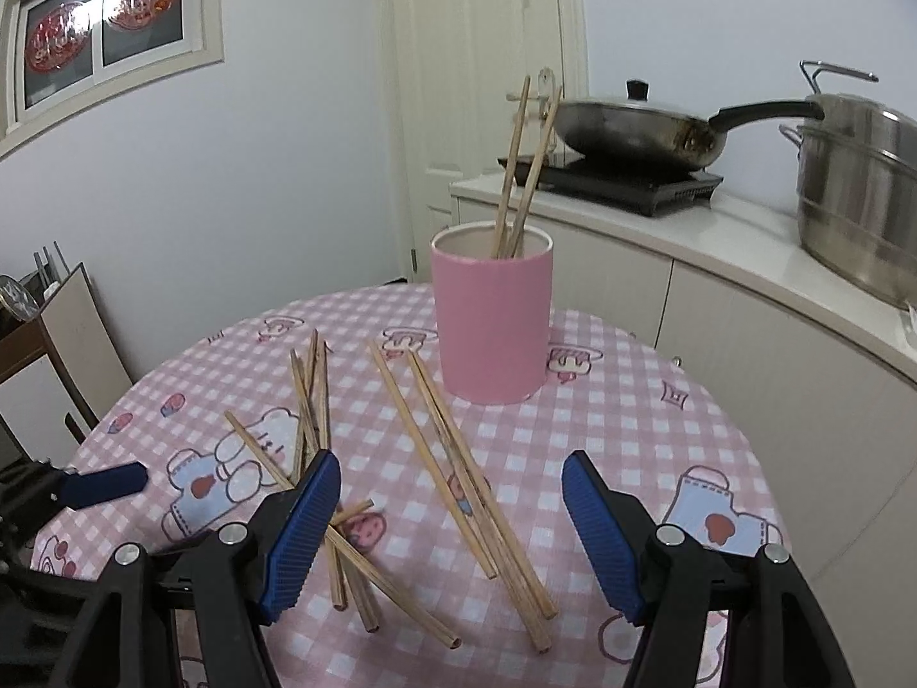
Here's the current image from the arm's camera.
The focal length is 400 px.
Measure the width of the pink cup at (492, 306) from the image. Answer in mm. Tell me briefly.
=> Around 74 millimetres, I'd say.
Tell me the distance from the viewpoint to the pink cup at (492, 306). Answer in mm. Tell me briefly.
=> Approximately 234 millimetres.
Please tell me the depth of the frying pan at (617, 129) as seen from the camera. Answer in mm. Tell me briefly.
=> Close to 458 millimetres.
